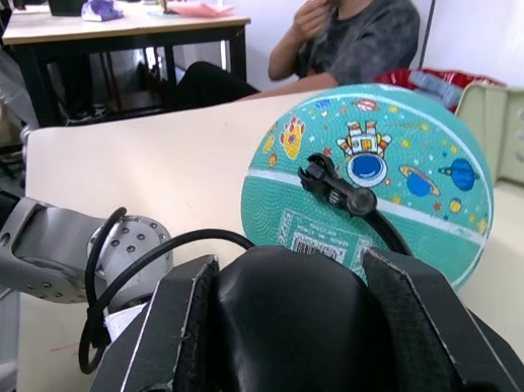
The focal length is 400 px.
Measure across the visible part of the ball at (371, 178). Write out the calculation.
Actual size ≈ 15.0 cm
Opposite edges: (260, 145), (492, 215)
Size in the image = sqrt((492 - 260)^2 + (215 - 145)^2) = 242 px
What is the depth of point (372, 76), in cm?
97.3
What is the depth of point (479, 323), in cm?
6.4
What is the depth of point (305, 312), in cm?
7.6
